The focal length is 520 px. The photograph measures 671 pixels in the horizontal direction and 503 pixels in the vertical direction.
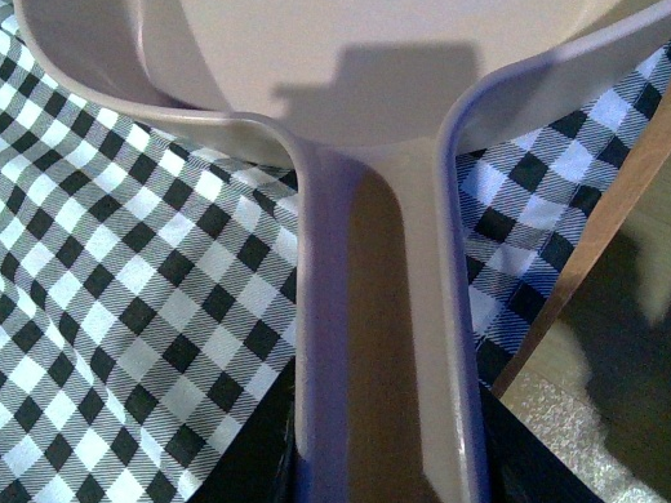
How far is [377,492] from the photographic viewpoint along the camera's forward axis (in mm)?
85

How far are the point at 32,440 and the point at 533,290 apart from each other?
17.9cm

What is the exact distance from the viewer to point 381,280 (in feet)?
0.317

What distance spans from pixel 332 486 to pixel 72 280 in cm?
14.5

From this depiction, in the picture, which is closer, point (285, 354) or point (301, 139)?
point (301, 139)

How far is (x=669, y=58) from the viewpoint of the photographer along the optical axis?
0.542 ft

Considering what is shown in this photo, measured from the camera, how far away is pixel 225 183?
0.615ft

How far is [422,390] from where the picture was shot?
8.6cm

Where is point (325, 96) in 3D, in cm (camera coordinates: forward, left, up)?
(17.8, 0.3, 5.3)

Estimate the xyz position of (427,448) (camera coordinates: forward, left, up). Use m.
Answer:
(0.082, -0.015, -0.032)

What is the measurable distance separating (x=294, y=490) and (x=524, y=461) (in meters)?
0.034

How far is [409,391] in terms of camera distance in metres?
0.088

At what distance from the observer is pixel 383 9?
0.184 metres

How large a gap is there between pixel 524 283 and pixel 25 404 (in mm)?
181

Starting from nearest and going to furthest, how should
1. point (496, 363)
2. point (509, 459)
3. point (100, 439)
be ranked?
point (509, 459), point (496, 363), point (100, 439)

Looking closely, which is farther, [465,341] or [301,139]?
[301,139]

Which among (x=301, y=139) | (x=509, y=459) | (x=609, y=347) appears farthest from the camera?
(x=609, y=347)

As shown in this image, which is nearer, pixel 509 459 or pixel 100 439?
pixel 509 459

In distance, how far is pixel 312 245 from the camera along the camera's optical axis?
0.296ft

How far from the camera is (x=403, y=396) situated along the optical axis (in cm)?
8.8

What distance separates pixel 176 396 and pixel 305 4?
147mm

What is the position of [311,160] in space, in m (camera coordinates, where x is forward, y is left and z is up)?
(0.099, 0.005, 0.017)

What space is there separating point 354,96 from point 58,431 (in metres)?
0.158
